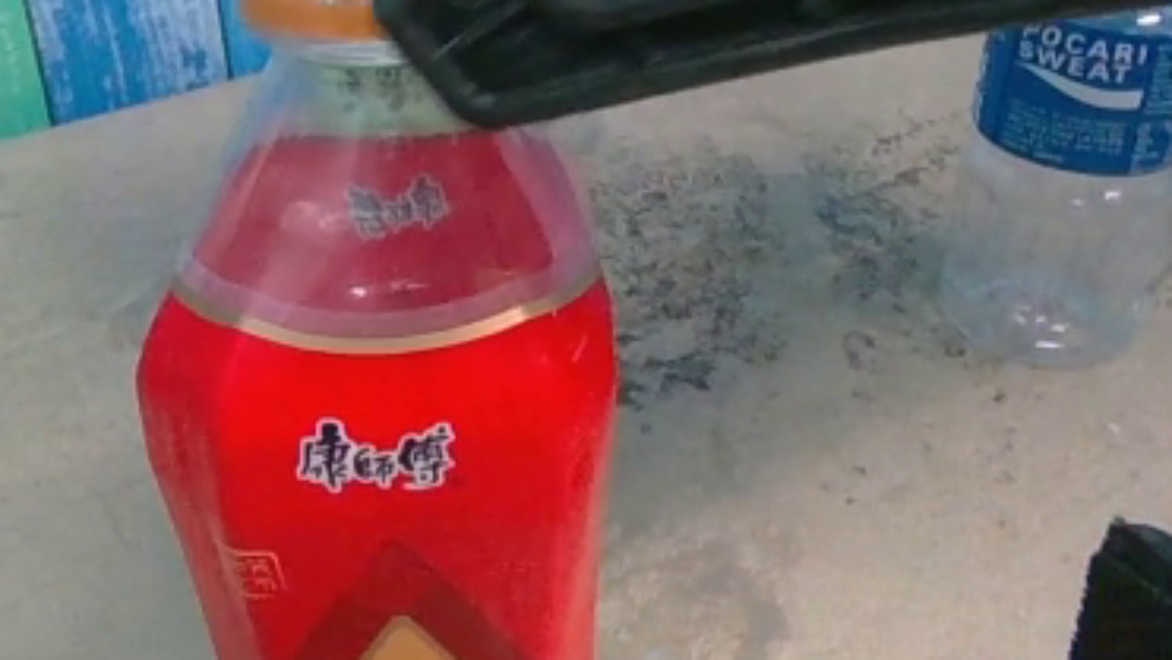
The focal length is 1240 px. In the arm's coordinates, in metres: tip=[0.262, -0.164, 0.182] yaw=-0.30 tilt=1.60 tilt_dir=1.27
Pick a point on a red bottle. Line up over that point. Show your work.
Red bottle: at (377, 361)
Going straight down, the gripper lands: below the image
Offset right in the image ≈ -0.014 m
Offset up in the image ≈ 0.038 m
Image right, in the arm's axes = (cos(yaw), sin(yaw)) = (cos(-0.30), sin(-0.30)) = (0.955, -0.296)
Image up, in the arm's axes = (-sin(yaw), cos(yaw)) = (0.296, 0.955)
Move = offset right × image right + offset up × image up = -0.014 × (0.955, -0.296) + 0.038 × (0.296, 0.955) = (-0.002, 0.040) m
Target = tip + move = (0.262, -0.164) + (-0.002, 0.040) = (0.260, -0.124) m
Distance to move = √((-0.002)² + 0.040²) = 0.040 m
Lined up already (within 0.02 m)? 0.040 ≥ 0.02, so no
